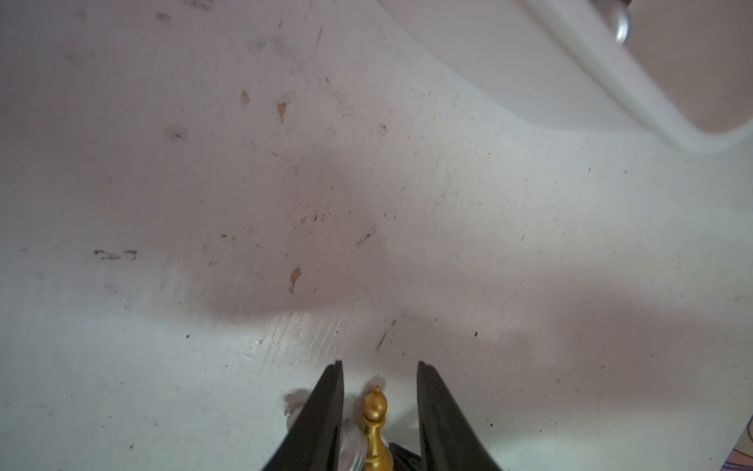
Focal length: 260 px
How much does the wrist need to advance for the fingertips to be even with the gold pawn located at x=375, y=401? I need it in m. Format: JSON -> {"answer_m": 0.024}
